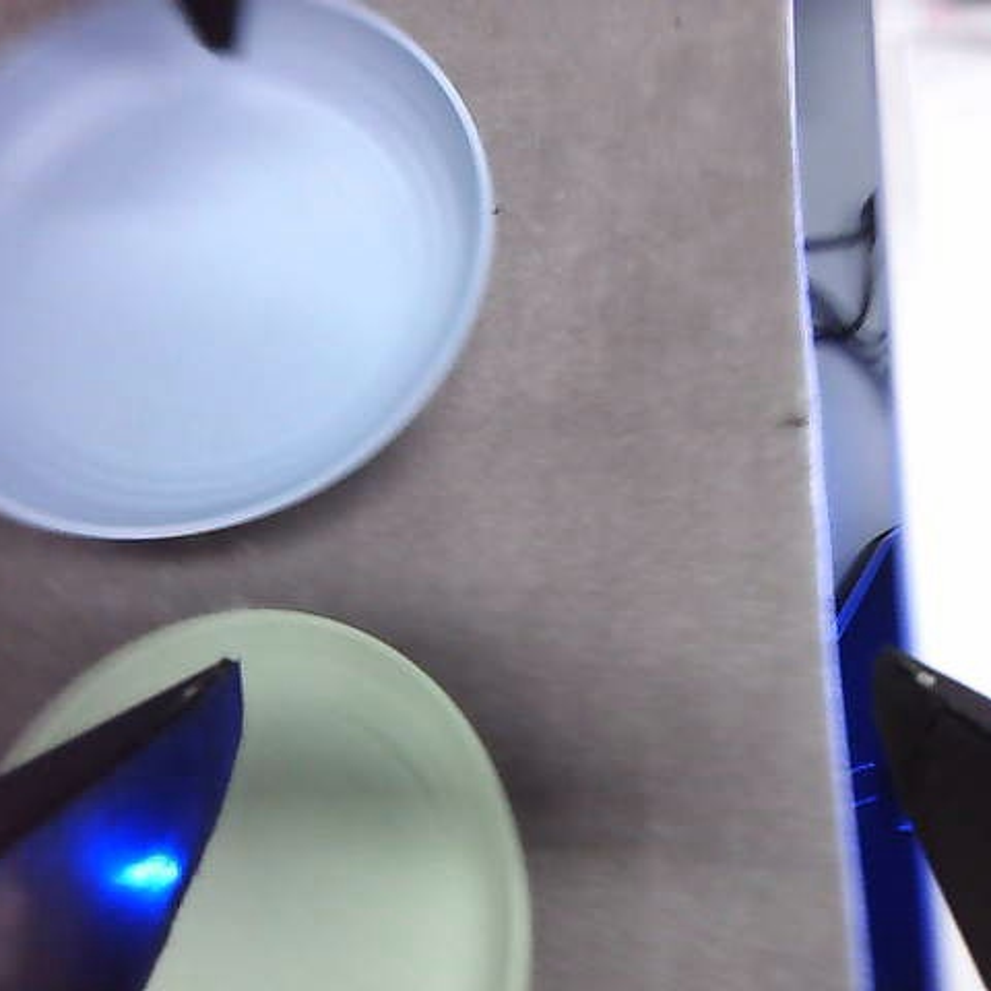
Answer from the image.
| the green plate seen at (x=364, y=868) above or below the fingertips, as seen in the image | below |
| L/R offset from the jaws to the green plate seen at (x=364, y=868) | left: 6.6 centimeters |
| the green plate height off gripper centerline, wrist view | down: 15.7 centimeters |
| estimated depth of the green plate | 31.8 centimeters |
